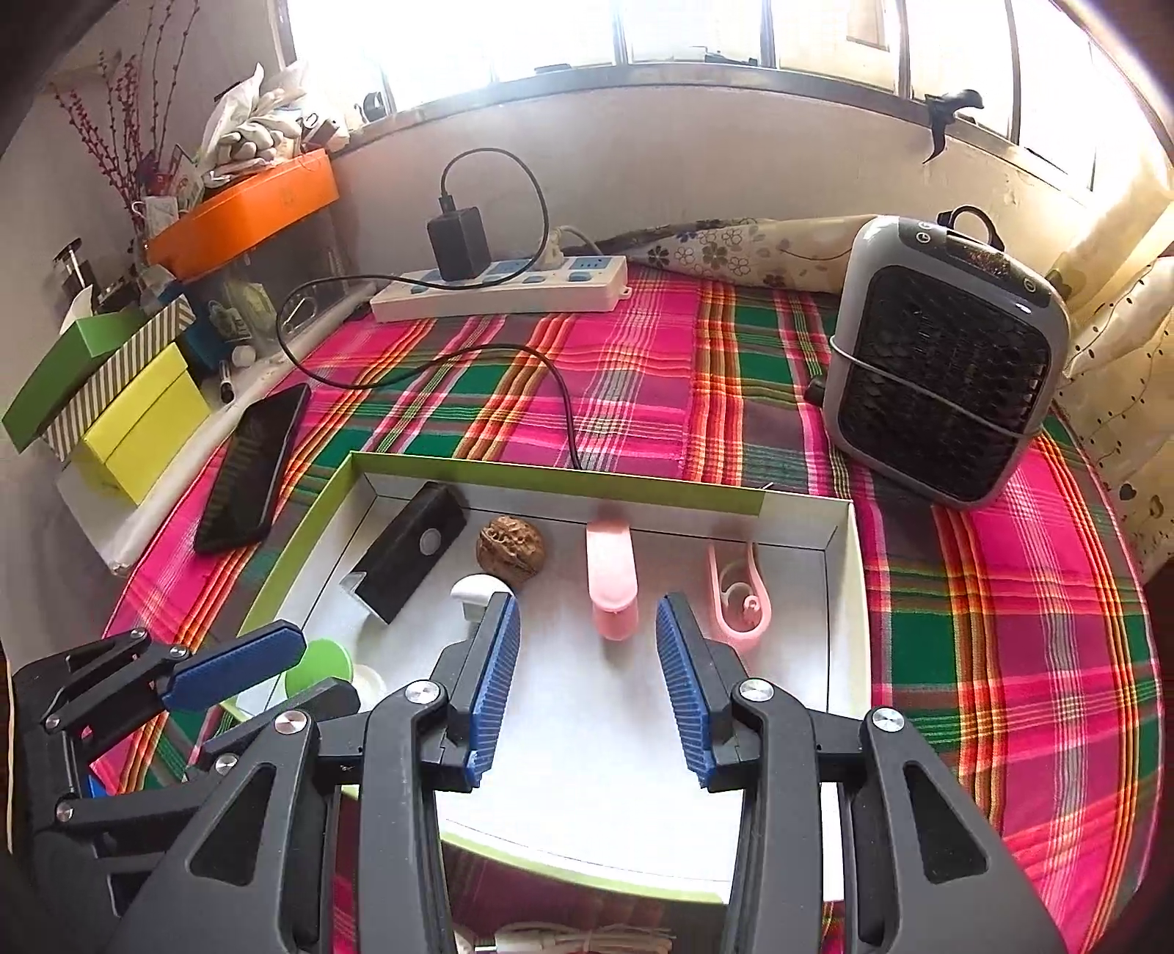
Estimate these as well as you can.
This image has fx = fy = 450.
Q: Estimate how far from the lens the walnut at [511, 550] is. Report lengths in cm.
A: 17.9 centimeters
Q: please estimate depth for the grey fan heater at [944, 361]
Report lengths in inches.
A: 5.7 inches
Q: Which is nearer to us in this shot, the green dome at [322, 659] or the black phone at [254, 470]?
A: The green dome
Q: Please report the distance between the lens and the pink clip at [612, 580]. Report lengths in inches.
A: 6.4 inches
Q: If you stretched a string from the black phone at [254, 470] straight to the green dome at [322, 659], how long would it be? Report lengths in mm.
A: 198 millimeters
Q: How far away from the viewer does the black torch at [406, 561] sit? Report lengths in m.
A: 0.186 meters
